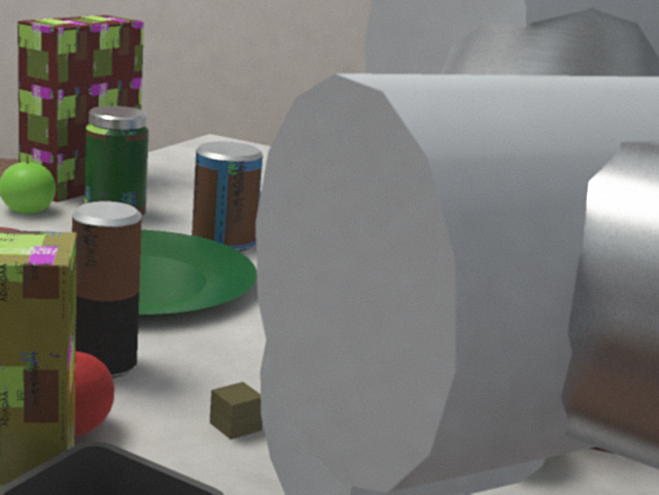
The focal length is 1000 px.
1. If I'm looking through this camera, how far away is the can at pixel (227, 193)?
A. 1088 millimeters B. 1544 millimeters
A
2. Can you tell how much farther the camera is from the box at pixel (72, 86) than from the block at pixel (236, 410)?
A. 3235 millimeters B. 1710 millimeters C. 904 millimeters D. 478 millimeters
D
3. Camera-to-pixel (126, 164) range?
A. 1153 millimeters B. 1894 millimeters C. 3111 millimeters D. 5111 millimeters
A
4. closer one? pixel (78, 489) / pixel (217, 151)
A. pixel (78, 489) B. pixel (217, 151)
A
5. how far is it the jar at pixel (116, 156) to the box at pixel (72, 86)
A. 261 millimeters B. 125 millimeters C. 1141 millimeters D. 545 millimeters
B
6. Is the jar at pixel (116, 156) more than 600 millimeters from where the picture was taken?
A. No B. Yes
B
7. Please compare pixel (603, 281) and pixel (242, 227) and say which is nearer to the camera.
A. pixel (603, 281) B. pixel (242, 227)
A
